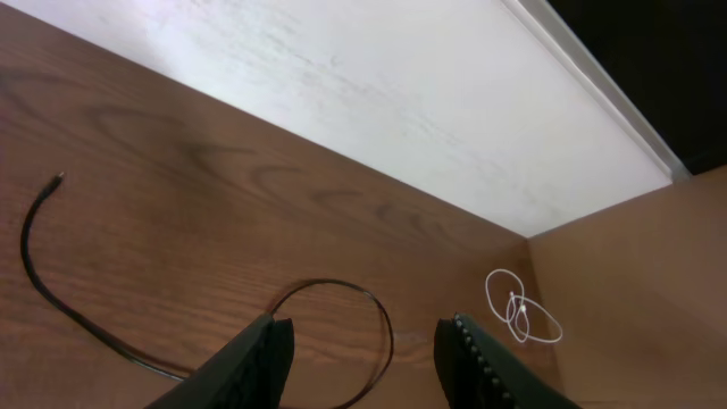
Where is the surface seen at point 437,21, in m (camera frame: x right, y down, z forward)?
(0.089, -0.228, 0.454)

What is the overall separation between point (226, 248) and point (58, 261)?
0.166m

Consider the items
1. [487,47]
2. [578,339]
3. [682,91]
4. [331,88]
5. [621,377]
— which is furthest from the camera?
[578,339]

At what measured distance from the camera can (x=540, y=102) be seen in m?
0.582

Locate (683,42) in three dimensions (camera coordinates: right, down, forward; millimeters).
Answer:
(506, -259, 583)

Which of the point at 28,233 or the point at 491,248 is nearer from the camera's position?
the point at 28,233

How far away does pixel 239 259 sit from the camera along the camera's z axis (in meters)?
0.473

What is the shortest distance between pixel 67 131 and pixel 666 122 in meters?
0.986

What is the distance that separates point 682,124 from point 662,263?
0.290m

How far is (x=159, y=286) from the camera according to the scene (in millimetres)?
402

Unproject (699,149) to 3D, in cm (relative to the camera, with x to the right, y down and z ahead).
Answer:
(73.1, -12.2, 80.1)

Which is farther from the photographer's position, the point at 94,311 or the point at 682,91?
the point at 682,91

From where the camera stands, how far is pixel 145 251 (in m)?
0.406

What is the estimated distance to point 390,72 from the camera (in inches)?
20.45

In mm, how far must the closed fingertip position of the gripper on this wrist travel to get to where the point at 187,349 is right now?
375

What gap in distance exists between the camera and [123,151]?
1.420 feet

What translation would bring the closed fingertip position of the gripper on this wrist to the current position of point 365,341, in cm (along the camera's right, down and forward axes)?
(0.0, 16.9, 45.4)

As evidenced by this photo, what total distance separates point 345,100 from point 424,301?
375mm

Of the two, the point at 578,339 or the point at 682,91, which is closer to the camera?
the point at 682,91

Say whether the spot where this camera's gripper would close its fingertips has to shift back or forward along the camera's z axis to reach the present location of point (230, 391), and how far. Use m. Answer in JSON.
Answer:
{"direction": "back", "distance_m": 0.033}

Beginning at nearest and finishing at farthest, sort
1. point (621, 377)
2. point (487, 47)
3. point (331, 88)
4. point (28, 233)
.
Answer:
point (28, 233) < point (487, 47) < point (331, 88) < point (621, 377)

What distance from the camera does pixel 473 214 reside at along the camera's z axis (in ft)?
2.967

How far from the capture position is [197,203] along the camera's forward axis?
1.528 ft

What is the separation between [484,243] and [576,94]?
41.0 cm

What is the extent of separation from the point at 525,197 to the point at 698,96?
13.79 inches

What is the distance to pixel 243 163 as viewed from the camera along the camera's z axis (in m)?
0.536

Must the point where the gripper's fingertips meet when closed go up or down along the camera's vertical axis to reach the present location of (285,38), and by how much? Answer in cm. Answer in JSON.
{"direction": "up", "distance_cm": 24.6}
